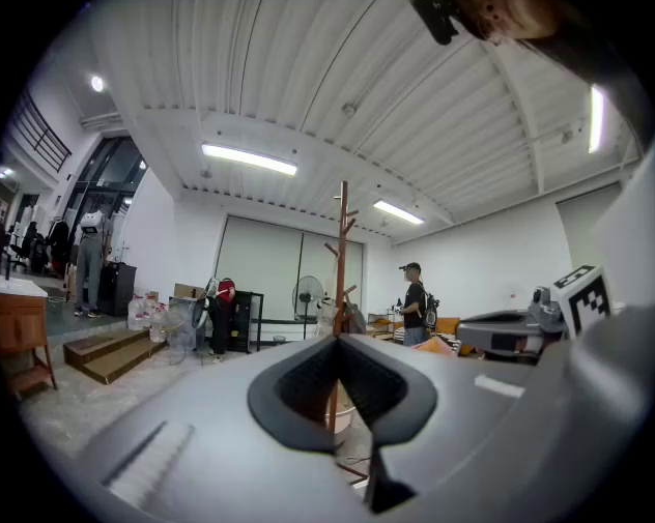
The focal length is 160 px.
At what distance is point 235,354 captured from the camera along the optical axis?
2.086m

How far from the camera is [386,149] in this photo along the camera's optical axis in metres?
1.608

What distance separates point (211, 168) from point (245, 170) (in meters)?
0.591

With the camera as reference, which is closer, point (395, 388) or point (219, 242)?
point (395, 388)

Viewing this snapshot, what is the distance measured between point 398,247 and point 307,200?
2.930 m

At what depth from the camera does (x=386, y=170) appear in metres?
1.957

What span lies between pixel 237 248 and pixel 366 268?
3076mm

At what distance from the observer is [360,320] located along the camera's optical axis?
62.3cm

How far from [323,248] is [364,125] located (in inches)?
107.82

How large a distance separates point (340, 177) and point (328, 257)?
198.0 cm

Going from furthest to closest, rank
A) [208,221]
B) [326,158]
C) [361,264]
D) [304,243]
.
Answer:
[361,264] > [304,243] > [208,221] > [326,158]

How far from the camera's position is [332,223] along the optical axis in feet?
12.141

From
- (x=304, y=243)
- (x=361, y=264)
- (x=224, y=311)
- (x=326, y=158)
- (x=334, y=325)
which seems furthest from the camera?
(x=361, y=264)

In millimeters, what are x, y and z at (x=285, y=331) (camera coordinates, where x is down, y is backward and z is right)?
(1475, -3053, -880)

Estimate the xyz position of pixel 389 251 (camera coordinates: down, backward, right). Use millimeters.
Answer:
(-302, -4356, 1800)

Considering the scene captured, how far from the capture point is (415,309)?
1482 millimetres

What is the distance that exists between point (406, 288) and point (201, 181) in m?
5.218

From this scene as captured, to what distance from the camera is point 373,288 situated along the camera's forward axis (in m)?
3.937

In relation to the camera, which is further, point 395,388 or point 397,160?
point 397,160

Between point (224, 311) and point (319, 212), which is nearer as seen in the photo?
point (224, 311)

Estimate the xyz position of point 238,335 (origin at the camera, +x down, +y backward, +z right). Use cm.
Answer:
(125.6, -232.6, -151.1)

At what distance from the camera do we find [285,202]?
119.70 inches

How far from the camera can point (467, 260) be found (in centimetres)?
252.6
